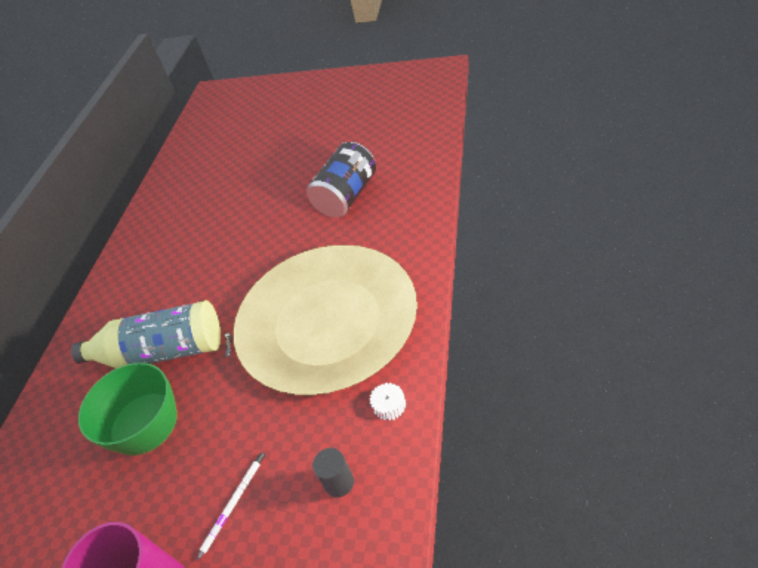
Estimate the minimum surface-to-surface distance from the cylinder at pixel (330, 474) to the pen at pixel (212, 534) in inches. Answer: 3.3
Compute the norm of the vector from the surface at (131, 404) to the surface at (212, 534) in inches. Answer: 9.3
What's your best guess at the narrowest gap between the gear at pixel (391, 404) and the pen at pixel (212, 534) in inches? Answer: 5.5
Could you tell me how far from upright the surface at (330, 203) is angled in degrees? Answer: 0
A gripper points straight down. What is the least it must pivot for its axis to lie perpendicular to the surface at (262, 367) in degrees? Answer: 19
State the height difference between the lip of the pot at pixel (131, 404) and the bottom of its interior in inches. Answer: 2.1
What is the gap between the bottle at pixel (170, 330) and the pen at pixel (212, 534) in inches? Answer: 6.7
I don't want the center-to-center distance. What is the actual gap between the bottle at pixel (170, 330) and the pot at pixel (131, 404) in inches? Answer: 1.0
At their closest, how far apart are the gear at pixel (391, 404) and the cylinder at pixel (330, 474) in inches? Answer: 2.9
